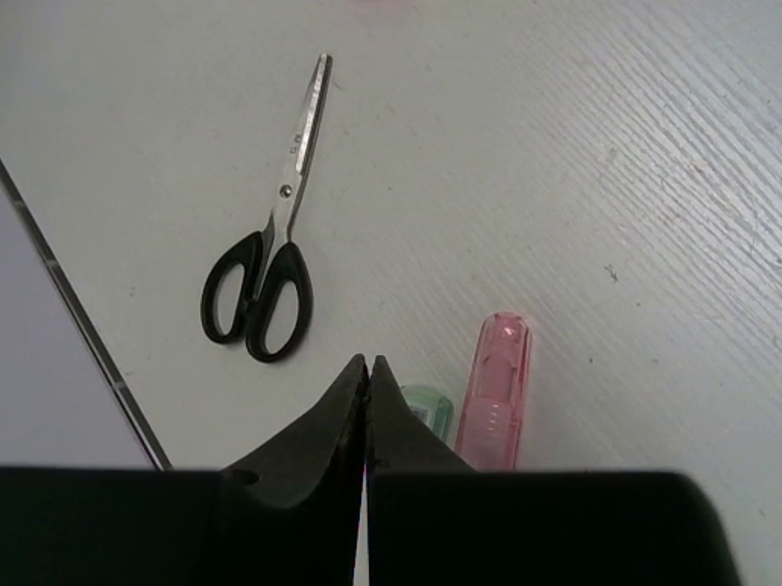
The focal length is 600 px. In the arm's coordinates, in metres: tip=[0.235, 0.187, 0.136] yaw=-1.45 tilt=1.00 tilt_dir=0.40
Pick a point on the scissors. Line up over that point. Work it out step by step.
Scissors: pixel (274, 263)
Going straight down, the gripper lands at: (484, 356)
Gap right in the image ≈ -0.109 m
Gap up in the image ≈ 0.046 m
Image right, in the arm's axes = (cos(yaw), sin(yaw)) = (cos(-1.45), sin(-1.45)) = (0.121, -0.993)
Image up, in the arm's axes = (-sin(yaw), cos(yaw)) = (0.993, 0.121)
Move = gap right · image right + gap up · image up = -0.109 · (0.121, -0.993) + 0.046 · (0.993, 0.121) = (0.032, 0.114) m
Target = tip + move = (0.235, 0.187) + (0.032, 0.114) = (0.267, 0.301) m
Distance to move = √(0.032² + 0.114²) = 0.118 m
Already lined up (within 0.02 m)? 0.118 ≥ 0.02, so no
